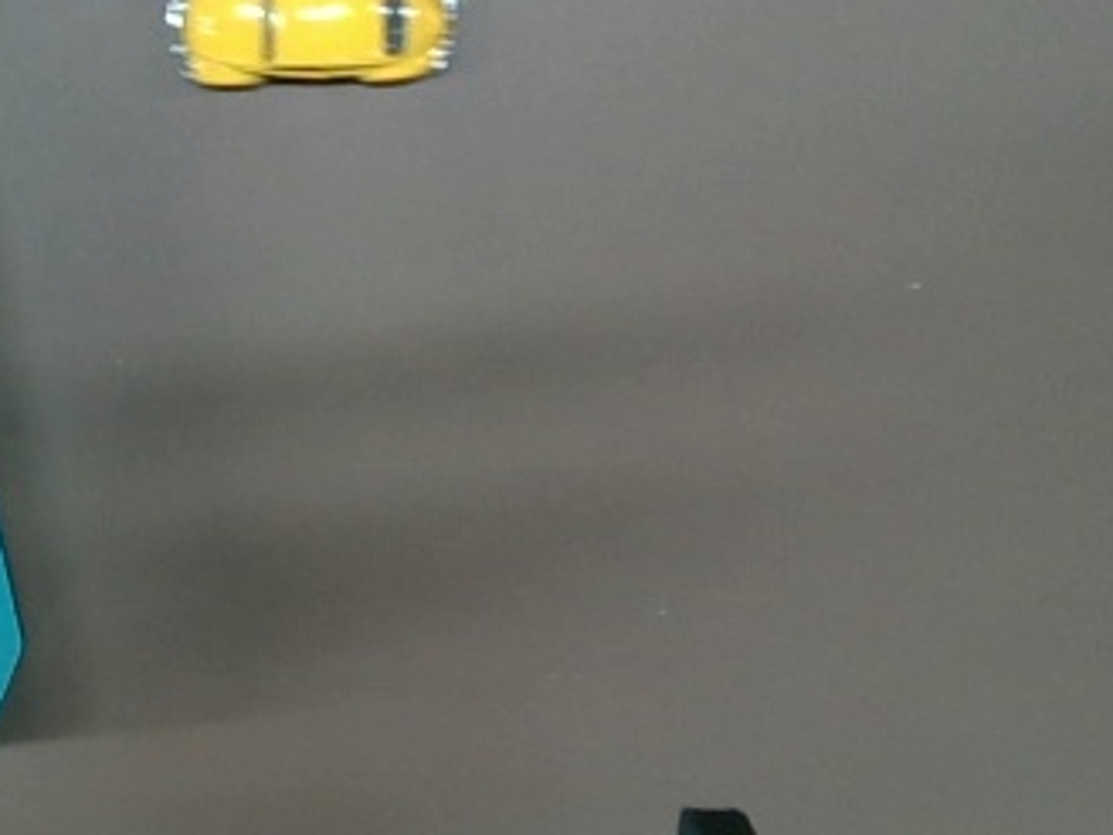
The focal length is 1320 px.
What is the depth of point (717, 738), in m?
0.60
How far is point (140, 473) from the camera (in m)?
0.58
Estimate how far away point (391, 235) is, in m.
0.56
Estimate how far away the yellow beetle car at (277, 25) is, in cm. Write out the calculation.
Physical size ≈ 11.5 cm
Edges: (171, 28), (453, 22)
Apparent size = sqrt((453 - 171)^2 + (28 - 22)^2) = 282 px
Depth = focal length * physical size / apparent size = 1320 * 11.5 / 282 = 53.8 cm
